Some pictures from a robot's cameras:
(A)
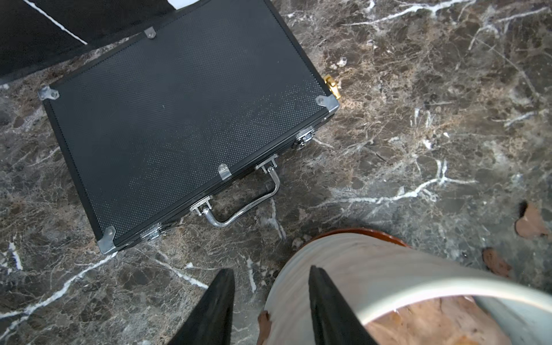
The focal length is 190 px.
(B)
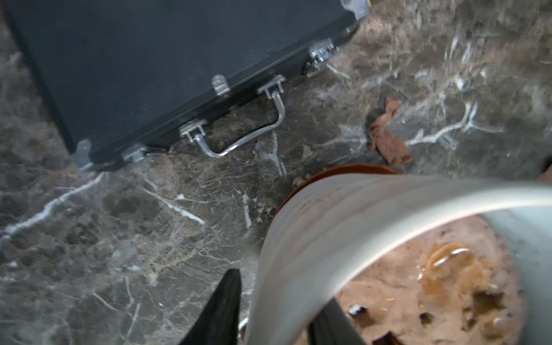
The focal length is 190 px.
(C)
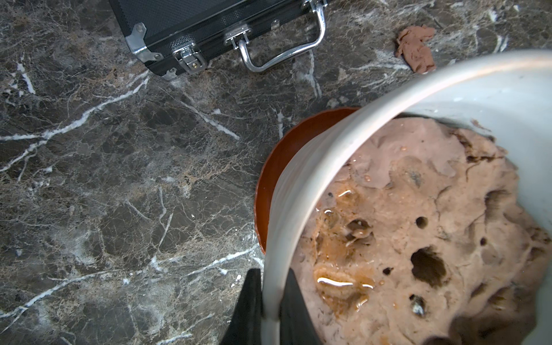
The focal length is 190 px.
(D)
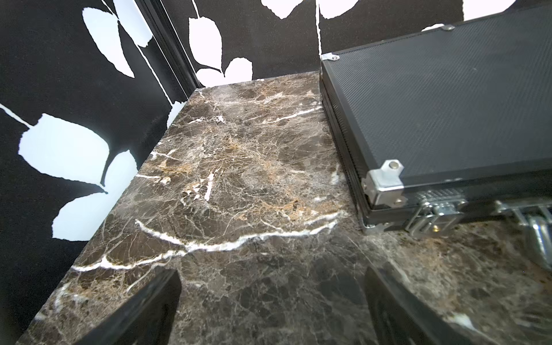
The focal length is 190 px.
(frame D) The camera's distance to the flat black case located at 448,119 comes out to 143 millimeters.
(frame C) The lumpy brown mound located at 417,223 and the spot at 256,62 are 222 millimeters apart.
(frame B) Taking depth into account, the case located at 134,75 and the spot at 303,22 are 157 millimeters apart.
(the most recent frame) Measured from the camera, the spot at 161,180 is 265 millimeters away.
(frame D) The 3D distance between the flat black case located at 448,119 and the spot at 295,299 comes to 169 millimeters.
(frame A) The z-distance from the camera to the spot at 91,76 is 230 millimeters.
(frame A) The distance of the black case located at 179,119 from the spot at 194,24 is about 114 millimeters.
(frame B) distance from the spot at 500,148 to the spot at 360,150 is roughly 164 millimeters
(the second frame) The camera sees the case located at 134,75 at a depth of 174 millimeters.
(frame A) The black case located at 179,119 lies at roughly 221 millimeters from the camera.
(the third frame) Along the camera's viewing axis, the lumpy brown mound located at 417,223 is 115 millimeters out.
